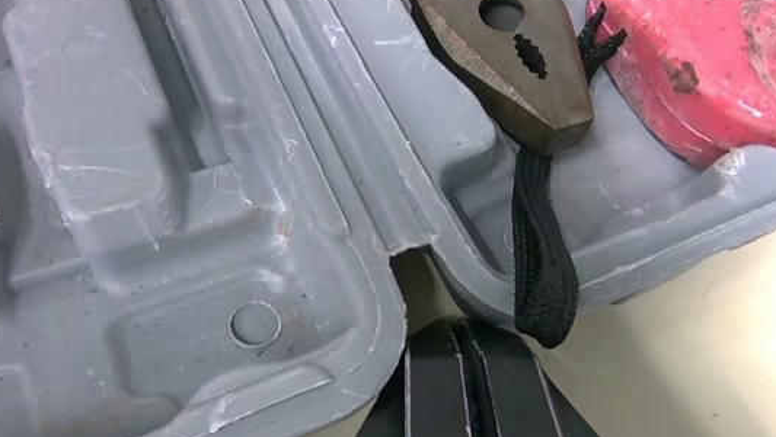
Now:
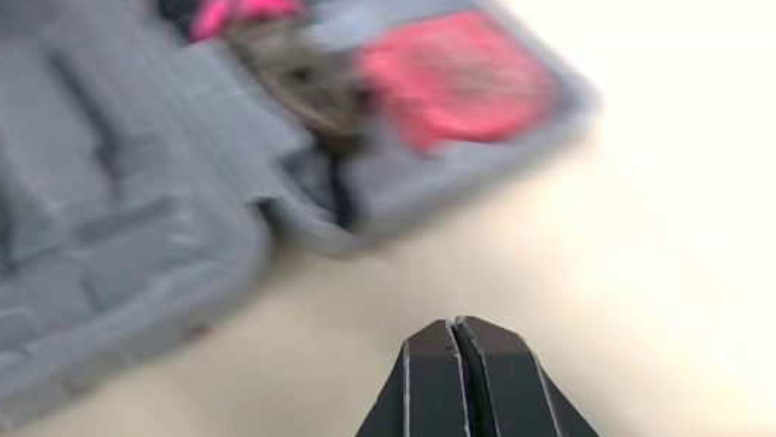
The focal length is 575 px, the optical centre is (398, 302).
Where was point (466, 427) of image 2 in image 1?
on the gripper
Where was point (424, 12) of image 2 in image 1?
out of view
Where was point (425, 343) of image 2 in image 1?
on the gripper
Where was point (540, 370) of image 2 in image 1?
on the gripper
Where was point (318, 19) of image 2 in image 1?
out of view
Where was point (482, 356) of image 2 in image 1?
on the gripper
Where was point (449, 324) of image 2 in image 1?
on the gripper
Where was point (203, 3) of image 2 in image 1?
out of view
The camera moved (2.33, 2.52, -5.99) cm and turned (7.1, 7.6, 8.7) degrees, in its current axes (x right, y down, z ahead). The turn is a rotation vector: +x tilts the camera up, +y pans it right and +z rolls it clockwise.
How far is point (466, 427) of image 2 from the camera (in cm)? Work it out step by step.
Same point in image 1: it moves with the camera, so can't triangulate
Estimated depth ≈ 6.6 cm
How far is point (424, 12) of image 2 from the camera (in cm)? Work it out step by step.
Same point in image 1: out of view, so can't triangulate
Estimated depth ≈ 21.2 cm
